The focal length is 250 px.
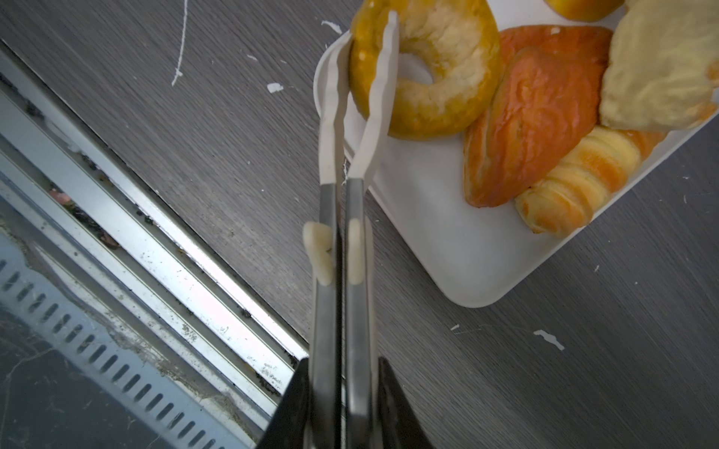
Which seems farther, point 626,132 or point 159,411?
point 159,411

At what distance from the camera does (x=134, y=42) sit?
0.179 m

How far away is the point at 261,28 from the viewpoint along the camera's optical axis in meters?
0.184

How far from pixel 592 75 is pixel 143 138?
308mm

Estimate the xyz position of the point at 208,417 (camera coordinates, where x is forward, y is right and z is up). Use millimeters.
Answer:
(203, -108, -143)

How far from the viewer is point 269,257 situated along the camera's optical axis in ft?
0.656

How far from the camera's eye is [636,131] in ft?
0.585

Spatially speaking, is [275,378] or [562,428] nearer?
[275,378]

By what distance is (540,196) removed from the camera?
190 millimetres

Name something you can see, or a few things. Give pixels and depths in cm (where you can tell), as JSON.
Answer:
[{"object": "white tray", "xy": [447, 249], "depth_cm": 20.8}, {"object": "ring pastry", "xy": [463, 69]}]

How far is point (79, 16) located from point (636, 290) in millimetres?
490

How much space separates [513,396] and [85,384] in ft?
1.168

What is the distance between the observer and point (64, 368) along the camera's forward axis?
0.191 m

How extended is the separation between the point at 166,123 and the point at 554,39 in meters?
0.280

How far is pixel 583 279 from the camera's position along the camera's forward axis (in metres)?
0.223

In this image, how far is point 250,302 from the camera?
0.662 ft

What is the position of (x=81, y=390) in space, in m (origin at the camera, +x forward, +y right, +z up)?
(0.194, -0.202, -0.118)
